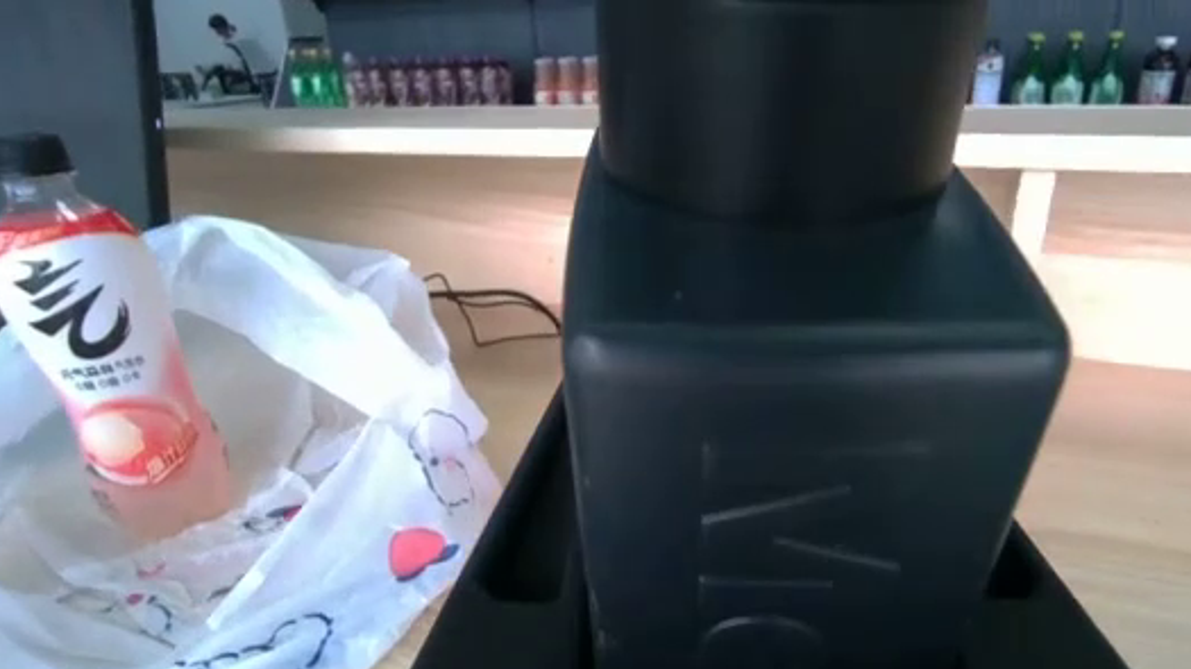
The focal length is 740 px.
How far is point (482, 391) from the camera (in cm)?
56.3
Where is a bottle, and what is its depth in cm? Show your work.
Location: (75, 282)
Edge pixels: (5, 139), (196, 522)
Apparent span = √((196 - 5)² + (522 - 139)²) = 428 px
True span ≈ 20.4 cm
Depth = focal length · true span / apparent span = 740 · 20.4 / 428 = 35.3 cm
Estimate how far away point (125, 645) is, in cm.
33.5
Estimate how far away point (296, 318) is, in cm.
42.3
